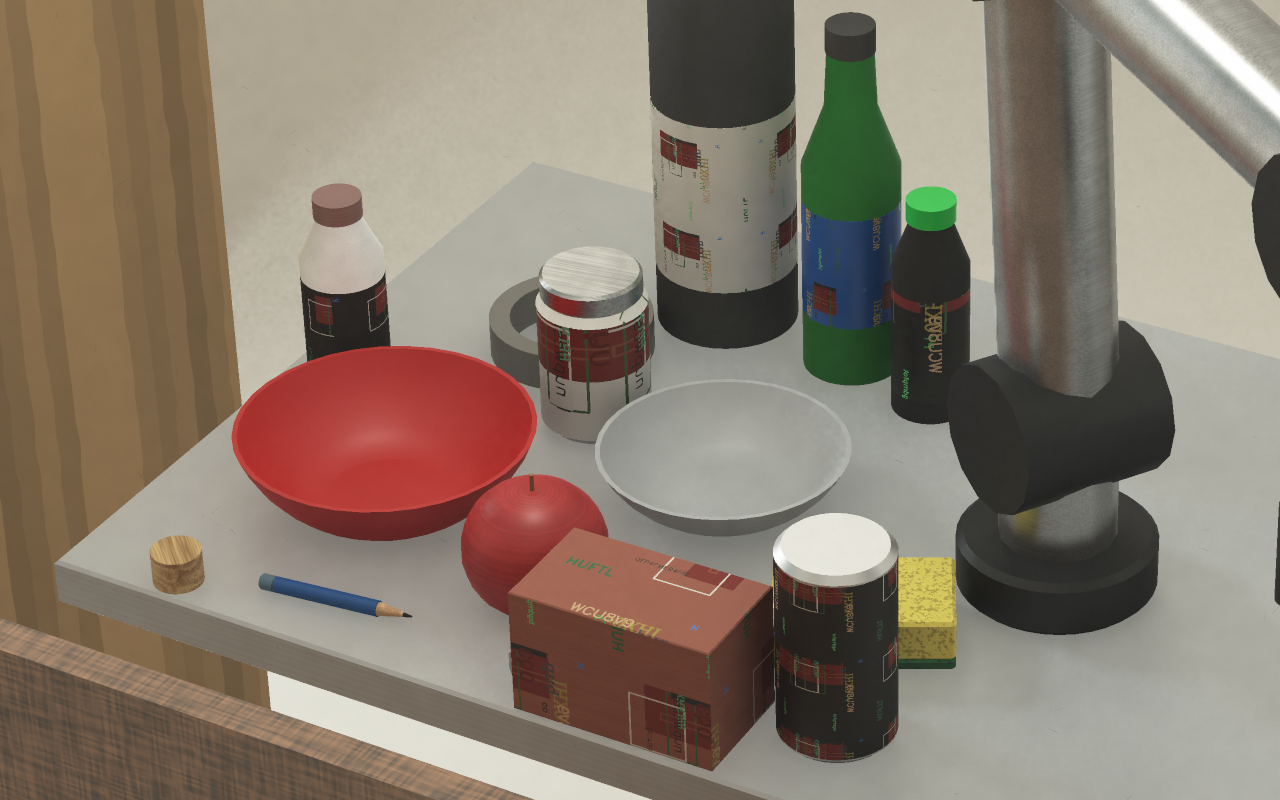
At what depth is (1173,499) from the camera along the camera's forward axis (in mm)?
2523

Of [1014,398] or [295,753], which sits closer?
[295,753]

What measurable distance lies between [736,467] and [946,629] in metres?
0.231

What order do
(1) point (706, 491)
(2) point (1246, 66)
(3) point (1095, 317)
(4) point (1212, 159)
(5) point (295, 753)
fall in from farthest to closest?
(4) point (1212, 159), (1) point (706, 491), (3) point (1095, 317), (2) point (1246, 66), (5) point (295, 753)

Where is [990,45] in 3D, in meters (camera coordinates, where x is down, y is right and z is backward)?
(-0.186, 0.184, -2.283)

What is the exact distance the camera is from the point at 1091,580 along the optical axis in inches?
94.33

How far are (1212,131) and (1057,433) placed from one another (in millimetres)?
288

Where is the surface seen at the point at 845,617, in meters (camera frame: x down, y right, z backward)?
(0.113, 0.107, -2.265)

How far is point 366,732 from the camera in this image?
11.582ft

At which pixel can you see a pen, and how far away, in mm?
[328, 596], 2453 mm

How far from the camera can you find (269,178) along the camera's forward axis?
4.305 metres

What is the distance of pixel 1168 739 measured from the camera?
2.330 m

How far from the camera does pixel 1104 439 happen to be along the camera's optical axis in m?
2.364

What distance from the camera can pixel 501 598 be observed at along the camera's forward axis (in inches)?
94.87

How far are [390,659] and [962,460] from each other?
0.336m

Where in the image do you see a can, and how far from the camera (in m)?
[836, 637], 2.272 m

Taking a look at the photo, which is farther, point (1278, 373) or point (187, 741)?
point (1278, 373)

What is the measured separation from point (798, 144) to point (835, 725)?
6.797ft

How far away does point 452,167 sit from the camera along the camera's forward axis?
14.148 feet
